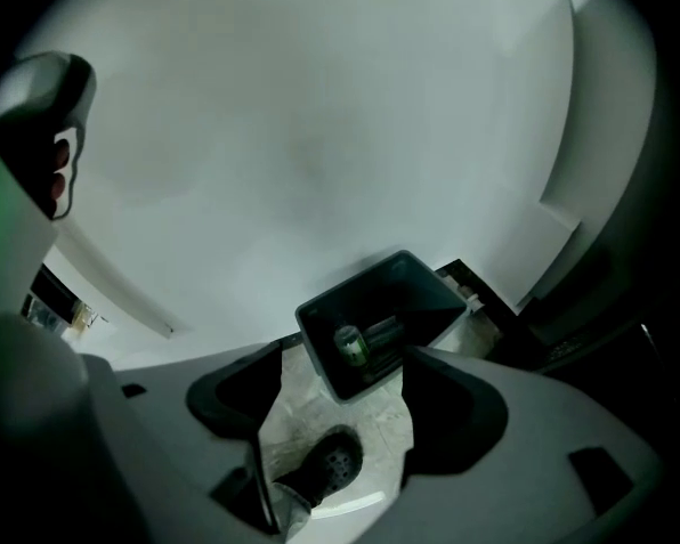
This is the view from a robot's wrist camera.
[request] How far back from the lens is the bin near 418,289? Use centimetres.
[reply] Around 36.9 cm
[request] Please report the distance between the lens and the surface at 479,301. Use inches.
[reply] Around 19.1 in
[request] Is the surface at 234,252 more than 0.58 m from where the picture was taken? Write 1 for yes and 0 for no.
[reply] 0
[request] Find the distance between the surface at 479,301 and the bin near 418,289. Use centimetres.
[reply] Around 32.5 cm
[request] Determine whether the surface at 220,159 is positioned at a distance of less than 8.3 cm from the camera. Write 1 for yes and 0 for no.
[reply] 0
